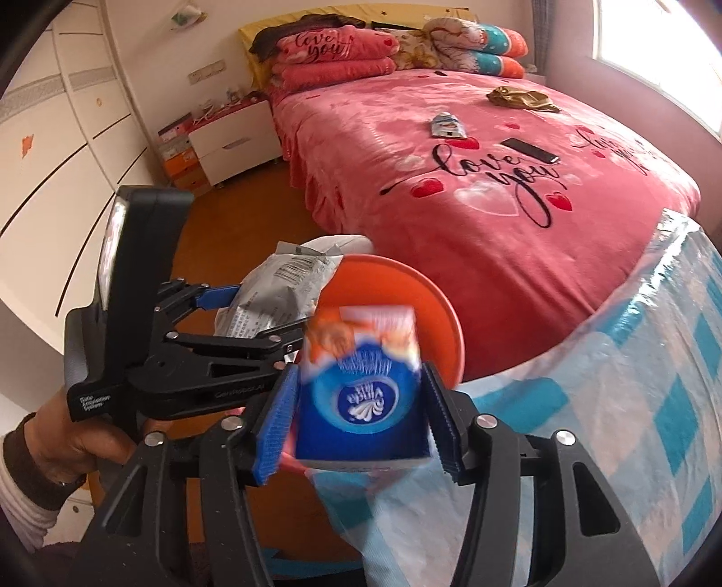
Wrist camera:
**Question:** What's the z-distance of the blue tissue pack at (361,406) from the camera? In mm, please.
**Answer:** ~99 mm

**Question:** Check whether the distance from the camera to the surface at (492,340) exceeds 180 mm. Reply YES or NO.
**Answer:** YES

**Question:** Estimate, in the real 3D scene, the distance from the blue tissue pack at (361,406) to the surface at (394,264). In mm, please.
**Answer:** ~197 mm

**Question:** the depth at the surface at (224,468)? In mm, please.
**Answer:** ~56 mm

**Question:** Which one is closer to the lens, the surface at (231,142) or the surface at (532,468), in this image?
**Answer:** The surface at (532,468)

**Question:** how far away is the surface at (492,340) from the surface at (469,321)
In mm, please.
**Answer:** ~37 mm

**Question:** Find the distance between the surface at (394,264) and the camera. In mm, please.
**Answer:** ~278 mm

